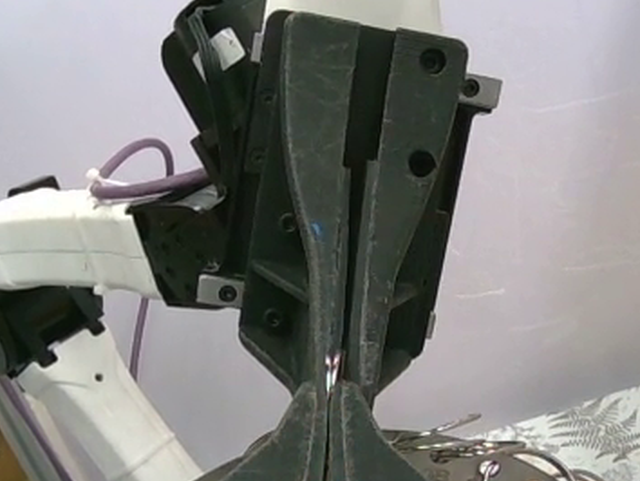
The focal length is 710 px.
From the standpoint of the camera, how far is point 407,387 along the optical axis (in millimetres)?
870

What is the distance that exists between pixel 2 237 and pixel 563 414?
2.043ft

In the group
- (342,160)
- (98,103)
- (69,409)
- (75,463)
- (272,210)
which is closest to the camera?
(342,160)

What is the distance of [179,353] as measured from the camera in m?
0.847

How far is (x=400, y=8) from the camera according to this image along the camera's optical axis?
0.754 ft

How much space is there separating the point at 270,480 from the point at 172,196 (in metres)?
0.308

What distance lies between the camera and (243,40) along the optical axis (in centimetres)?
28.9

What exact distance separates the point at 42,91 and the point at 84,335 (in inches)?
13.37

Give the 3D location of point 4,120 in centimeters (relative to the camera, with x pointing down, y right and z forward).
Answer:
(-12.6, -33.3, 76.9)

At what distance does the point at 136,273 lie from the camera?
1.284ft

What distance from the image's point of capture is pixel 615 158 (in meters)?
0.801

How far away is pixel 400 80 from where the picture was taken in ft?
0.679

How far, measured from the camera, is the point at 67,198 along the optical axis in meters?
0.445

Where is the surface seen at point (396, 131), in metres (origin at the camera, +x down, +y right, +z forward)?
(-0.030, 0.022, 0.203)

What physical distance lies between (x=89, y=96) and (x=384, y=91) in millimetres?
622

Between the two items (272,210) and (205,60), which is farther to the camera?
(205,60)

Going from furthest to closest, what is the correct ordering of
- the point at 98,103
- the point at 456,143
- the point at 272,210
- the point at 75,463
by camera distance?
the point at 75,463
the point at 98,103
the point at 456,143
the point at 272,210

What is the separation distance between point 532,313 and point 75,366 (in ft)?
1.783

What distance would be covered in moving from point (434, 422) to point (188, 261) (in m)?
0.607

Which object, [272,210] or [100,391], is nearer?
[272,210]

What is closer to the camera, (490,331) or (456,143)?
(456,143)

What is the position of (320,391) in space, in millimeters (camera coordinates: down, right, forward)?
(29, 0, 136)

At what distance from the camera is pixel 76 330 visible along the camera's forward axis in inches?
20.98
